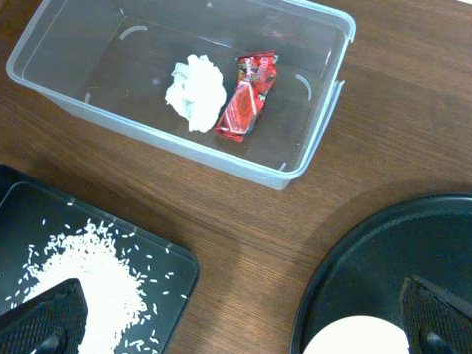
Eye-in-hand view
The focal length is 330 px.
Align with the tissue: left or right?
left
How far sideways must you move the gripper to be aligned with the red snack wrapper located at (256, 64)? Report lengths in millimeters.
right 15mm
How far must I translate sideways so my jaws align with the shallow black tray located at (471, 242)? Report lengths in millimeters.
right 248mm
What is the remaining forward travel for the fingers to reach the shallow black tray located at (471, 242)? Report lengths in millimeters.
215mm
